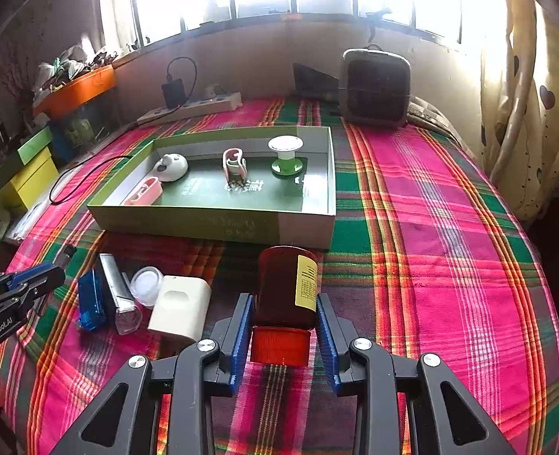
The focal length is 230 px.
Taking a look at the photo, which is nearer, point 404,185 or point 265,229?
point 265,229

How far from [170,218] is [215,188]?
2.88 inches

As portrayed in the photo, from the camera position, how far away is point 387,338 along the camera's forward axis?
0.12 meters

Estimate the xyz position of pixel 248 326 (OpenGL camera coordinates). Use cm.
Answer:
(-1.4, -4.4, -9.7)

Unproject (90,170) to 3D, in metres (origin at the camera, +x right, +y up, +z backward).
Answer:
(-0.374, 0.120, -0.342)

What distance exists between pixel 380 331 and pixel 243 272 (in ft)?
0.33

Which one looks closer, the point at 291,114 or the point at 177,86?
the point at 291,114

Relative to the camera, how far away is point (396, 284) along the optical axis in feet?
0.47

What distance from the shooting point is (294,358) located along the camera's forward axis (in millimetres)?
87

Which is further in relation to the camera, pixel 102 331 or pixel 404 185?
pixel 404 185

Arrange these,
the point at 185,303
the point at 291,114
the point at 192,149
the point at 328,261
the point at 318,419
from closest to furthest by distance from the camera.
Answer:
the point at 318,419
the point at 185,303
the point at 328,261
the point at 192,149
the point at 291,114

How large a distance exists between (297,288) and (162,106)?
662 mm

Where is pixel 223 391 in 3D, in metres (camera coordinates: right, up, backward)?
(-0.019, -0.054, -0.062)

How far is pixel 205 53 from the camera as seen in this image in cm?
43.7

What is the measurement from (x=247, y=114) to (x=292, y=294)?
406 millimetres

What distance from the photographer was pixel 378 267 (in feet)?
0.51

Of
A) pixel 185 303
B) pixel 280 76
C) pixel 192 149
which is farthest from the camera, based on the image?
pixel 280 76

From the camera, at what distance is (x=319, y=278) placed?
0.15m

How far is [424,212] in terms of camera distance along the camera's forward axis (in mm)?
192

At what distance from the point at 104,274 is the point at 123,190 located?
142 millimetres

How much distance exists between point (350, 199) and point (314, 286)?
12.7 centimetres

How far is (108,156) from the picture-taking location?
374 millimetres

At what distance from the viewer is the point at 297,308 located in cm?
9.7
